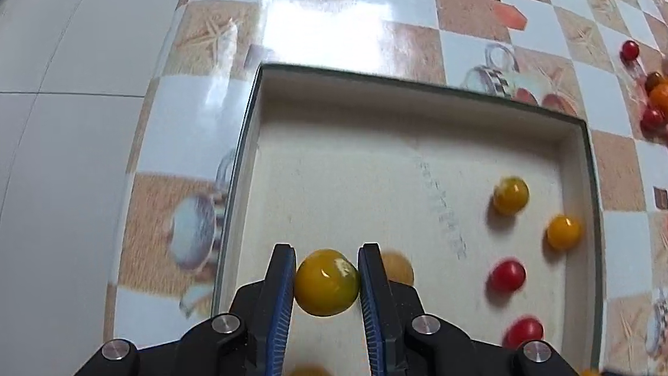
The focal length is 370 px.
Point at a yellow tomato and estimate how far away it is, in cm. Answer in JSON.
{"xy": [325, 281], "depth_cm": 10.7}
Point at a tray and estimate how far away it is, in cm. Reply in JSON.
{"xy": [345, 161], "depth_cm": 20.3}
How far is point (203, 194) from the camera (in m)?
0.19
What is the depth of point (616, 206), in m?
0.21
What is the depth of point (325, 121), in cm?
21.1
